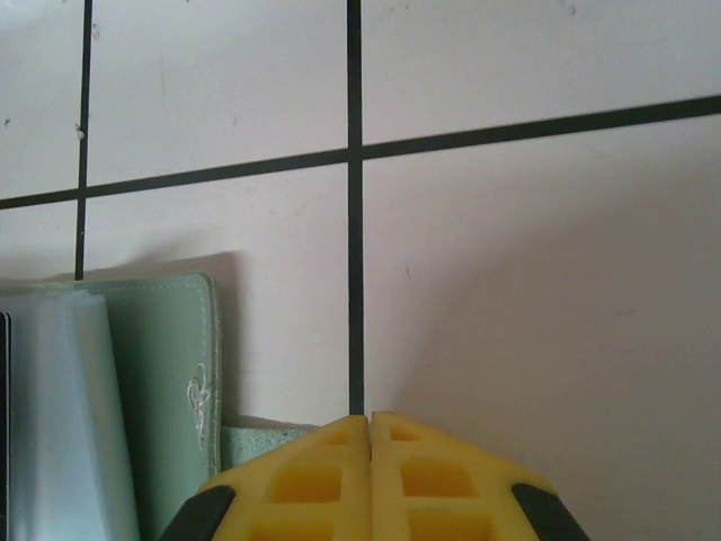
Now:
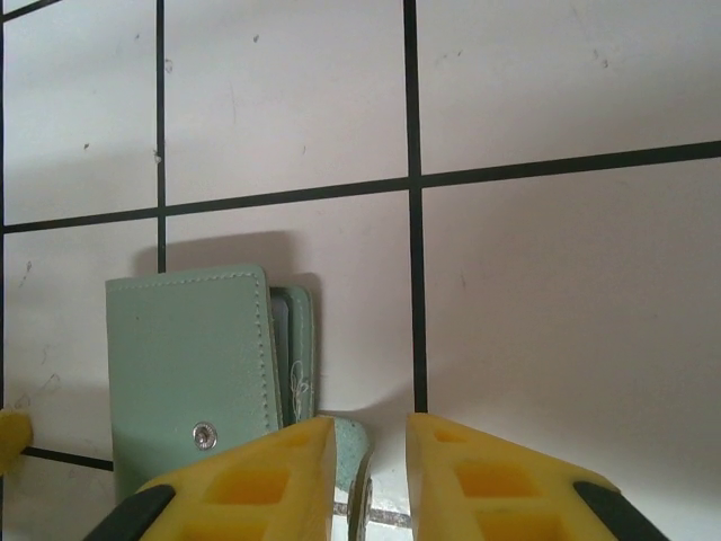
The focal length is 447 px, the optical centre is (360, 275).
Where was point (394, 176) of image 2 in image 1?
[332, 147]
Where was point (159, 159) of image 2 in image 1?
[82, 135]
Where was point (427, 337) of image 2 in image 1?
[365, 335]
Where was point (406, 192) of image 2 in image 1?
[345, 165]
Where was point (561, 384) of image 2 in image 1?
[520, 392]
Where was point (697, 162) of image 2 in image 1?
[680, 123]
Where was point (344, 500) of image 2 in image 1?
hidden
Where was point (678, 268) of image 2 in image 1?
[659, 250]
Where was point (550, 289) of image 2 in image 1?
[507, 276]
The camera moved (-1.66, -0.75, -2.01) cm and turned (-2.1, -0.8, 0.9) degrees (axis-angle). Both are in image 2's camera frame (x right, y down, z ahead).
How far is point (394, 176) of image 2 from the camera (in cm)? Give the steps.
In image 1: (332, 147)
Lens distortion: small
Without the rotation = (332, 147) rotated by (2.1, 0.8, -0.9) degrees = (336, 130)
Disparity in x = 336 − 394 = -58 px
Pixels from centre = 336 − 360 = -24 px
Depth = (focal length × move right − pixels from centre × move ahead) / disparity = (447 × (-1.66) − (-24) × (-2.01)) / (-58) = (-742.02 − 48.24) / (-58) = -790.26 / (-58) = 13.6 cm
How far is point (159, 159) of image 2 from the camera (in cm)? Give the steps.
In image 1: (82, 135)
Lens distortion: small
Without the rotation = (82, 135) rotated by (2.1, 0.8, -0.9) degrees = (85, 122)
Disparity in x = 85 − 159 = -74 px
Pixels from centre = 85 − 360 = -275 px
Depth = (focal length × move right − pixels from centre × move ahead) / disparity = (447 × (-1.66) − (-275) × (-2.01)) / (-74) = (-742.02 − 552.75) / (-74) = -1294.77 / (-74) = 17.5 cm
